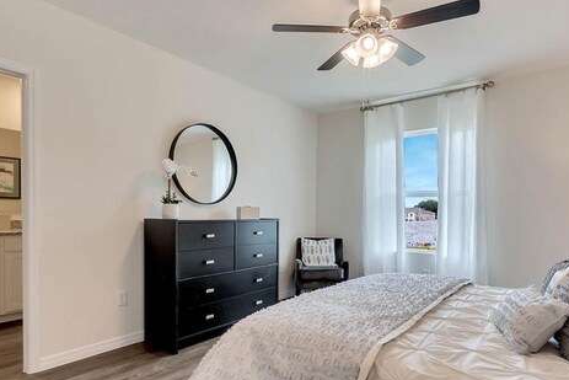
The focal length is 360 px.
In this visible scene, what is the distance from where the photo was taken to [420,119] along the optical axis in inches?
166

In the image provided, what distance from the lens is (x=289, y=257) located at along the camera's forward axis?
4614mm

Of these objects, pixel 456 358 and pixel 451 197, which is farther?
pixel 451 197

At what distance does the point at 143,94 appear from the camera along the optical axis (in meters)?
3.12

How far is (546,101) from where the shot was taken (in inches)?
138

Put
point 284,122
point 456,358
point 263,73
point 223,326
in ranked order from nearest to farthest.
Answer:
point 456,358 → point 223,326 → point 263,73 → point 284,122

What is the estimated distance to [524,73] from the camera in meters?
3.58

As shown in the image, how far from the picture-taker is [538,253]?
11.2 feet

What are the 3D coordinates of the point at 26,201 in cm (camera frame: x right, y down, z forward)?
(-173, 8, 244)

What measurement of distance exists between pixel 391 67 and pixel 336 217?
2.07 metres

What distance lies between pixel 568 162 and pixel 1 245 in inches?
215

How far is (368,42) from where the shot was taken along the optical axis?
213 cm

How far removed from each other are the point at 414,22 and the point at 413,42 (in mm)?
1015

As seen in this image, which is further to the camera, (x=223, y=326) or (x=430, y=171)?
(x=430, y=171)

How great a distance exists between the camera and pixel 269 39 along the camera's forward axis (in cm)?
299

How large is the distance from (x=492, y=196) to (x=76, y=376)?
157 inches

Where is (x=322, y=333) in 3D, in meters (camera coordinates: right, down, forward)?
(0.15, 0.57, 1.39)

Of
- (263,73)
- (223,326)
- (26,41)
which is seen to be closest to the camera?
(26,41)

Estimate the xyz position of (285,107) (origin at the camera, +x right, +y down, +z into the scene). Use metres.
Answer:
(0.02, -1.03, 4.62)

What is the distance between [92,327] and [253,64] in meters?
2.65

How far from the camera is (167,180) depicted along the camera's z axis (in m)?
3.26

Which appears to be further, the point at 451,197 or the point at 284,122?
the point at 284,122

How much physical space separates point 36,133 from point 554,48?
4.06 m
